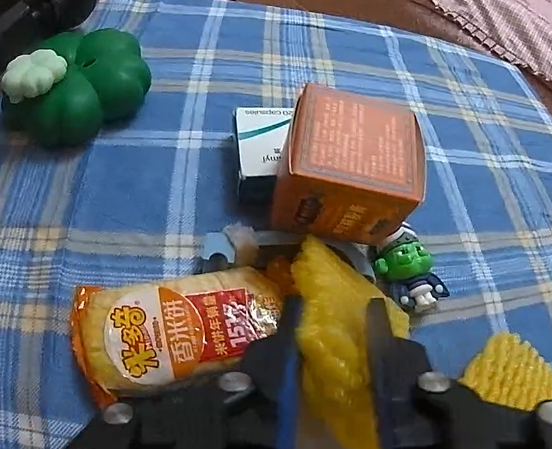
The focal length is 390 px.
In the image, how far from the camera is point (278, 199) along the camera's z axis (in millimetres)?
144

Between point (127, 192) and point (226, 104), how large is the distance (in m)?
0.08

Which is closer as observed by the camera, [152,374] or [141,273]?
[152,374]

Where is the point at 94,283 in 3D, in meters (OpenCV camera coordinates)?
(-0.079, 0.026, 0.156)

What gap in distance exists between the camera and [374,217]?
14.1 cm

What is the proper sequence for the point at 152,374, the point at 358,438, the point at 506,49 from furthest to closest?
the point at 506,49 > the point at 152,374 > the point at 358,438

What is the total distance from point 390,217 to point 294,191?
3.8cm

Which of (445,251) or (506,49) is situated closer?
(445,251)

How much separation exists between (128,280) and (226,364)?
0.198ft

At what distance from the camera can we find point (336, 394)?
0.321 feet

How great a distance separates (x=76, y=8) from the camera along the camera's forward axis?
0.729 feet

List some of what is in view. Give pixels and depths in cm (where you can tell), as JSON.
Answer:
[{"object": "orange snack bag", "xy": [174, 334], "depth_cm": 13.0}, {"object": "green pumpkin toy", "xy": [75, 87], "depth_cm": 18.0}, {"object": "orange box", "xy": [351, 162], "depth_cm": 13.0}, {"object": "yellow foam net", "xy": [329, 334]}]

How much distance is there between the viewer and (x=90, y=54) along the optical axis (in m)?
0.20

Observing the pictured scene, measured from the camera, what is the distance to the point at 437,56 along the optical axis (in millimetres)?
312

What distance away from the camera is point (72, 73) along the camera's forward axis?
0.601 ft

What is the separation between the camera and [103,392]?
0.393ft

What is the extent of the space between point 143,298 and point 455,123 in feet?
0.79

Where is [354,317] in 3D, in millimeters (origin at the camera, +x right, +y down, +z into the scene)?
(23, 28, 113)
